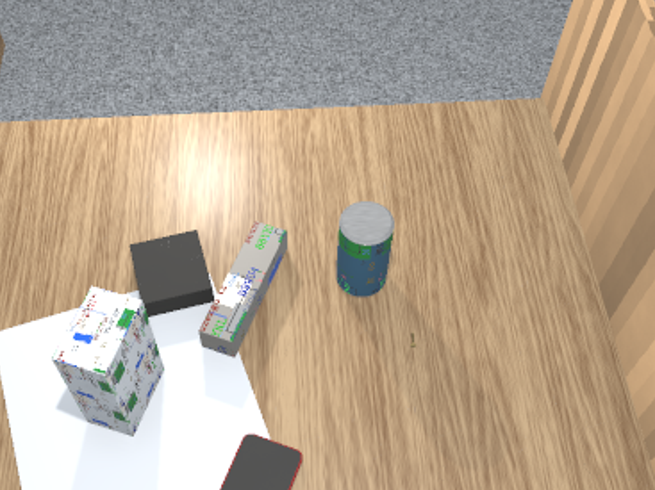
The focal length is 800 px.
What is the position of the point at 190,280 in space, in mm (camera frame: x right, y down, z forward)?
(-175, 46, 1015)

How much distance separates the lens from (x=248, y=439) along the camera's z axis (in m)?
0.916

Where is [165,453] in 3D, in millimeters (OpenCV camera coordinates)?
(-189, 242, 911)

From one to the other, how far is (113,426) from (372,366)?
1.050 ft

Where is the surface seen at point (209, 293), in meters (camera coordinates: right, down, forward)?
(-0.150, 0.062, 1.016)

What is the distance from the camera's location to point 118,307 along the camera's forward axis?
84.0cm

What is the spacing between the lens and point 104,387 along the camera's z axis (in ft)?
2.693

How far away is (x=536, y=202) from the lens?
3.771 ft

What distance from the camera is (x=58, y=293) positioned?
104.1 centimetres

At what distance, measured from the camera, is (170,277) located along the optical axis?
3.338ft

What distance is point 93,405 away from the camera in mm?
876

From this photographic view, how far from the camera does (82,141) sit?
47.21 inches

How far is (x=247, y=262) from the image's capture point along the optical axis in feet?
3.361
